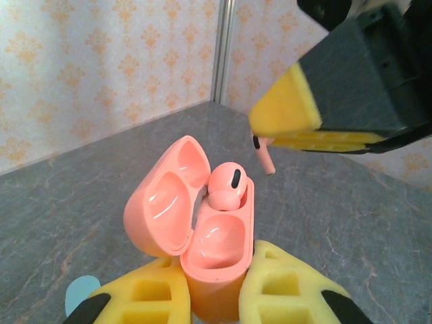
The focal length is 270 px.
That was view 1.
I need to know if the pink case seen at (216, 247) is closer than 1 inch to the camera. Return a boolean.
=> False
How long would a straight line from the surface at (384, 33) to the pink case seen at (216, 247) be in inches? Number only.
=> 4.9
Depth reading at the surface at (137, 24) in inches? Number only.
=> 24.5
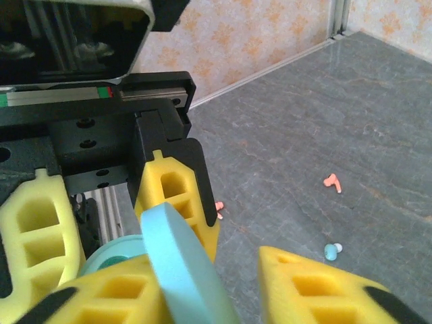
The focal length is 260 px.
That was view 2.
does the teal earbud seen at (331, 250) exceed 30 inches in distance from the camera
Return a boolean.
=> False
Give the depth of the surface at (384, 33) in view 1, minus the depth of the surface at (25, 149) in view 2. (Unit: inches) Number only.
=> 1.3
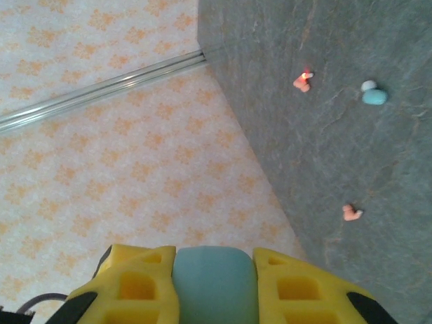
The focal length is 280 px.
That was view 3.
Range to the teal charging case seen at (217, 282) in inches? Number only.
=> 2.7
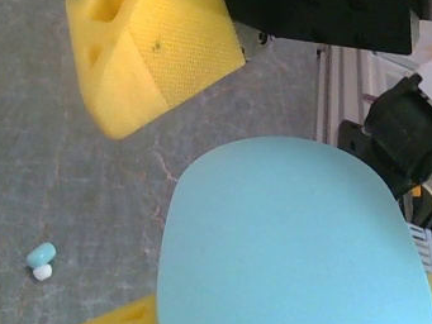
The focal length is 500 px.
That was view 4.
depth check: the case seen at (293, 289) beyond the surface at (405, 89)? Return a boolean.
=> False
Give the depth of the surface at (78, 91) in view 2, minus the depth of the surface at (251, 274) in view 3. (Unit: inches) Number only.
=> 1.3
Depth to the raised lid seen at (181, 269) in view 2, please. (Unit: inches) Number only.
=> 2.6
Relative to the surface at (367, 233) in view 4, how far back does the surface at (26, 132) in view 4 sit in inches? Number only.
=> 15.4
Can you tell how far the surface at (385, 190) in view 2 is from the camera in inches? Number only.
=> 15.8
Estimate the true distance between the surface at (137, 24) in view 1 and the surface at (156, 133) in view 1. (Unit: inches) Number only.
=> 10.3
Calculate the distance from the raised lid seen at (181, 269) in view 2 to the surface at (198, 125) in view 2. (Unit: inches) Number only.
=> 21.0
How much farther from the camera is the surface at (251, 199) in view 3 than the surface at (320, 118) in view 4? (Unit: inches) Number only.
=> 5.4
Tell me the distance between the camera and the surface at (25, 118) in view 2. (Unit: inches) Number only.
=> 3.6
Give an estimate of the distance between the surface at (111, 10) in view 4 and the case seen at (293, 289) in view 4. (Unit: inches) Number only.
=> 3.6
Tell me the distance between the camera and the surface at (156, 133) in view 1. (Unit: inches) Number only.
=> 28.0
